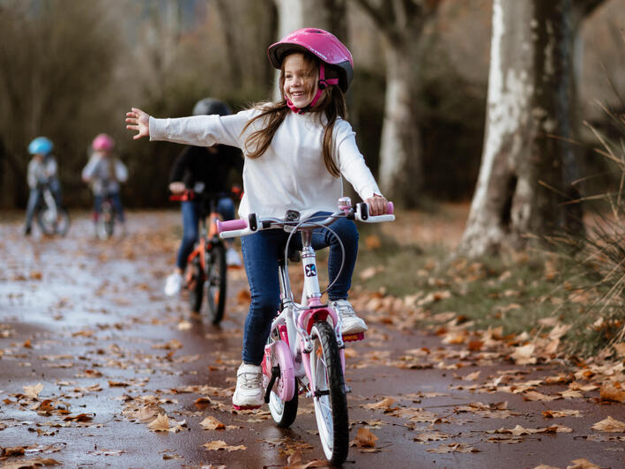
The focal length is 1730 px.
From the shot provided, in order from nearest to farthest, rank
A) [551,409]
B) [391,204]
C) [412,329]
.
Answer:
[391,204] < [551,409] < [412,329]

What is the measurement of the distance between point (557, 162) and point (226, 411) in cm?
930

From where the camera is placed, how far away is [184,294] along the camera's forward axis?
21321 millimetres

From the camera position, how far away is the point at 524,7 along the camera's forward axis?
1923 centimetres

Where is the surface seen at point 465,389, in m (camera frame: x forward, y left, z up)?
(11.40, -1.01, -1.02)

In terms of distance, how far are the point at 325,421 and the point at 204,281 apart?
30.1ft

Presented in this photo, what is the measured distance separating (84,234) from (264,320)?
28.0m

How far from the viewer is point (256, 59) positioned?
61.6 meters

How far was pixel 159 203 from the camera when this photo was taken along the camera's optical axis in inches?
2103

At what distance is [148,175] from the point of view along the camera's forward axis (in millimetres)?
52164

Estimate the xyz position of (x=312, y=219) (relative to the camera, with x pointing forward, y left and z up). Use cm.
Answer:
(842, 0, 7)

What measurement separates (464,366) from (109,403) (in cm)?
324

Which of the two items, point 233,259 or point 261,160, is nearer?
point 261,160

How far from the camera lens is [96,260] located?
27827 millimetres

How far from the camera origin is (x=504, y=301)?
53.6 ft

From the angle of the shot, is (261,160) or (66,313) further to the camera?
(66,313)

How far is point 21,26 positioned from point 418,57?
37.8 feet

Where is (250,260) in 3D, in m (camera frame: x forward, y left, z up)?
(8.96, 0.32, -0.13)

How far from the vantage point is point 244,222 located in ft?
26.9

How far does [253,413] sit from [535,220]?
9057 millimetres

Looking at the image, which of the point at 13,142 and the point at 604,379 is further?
the point at 13,142

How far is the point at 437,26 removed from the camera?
70.2 meters

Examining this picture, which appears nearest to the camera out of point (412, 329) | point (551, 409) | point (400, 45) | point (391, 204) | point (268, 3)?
point (391, 204)
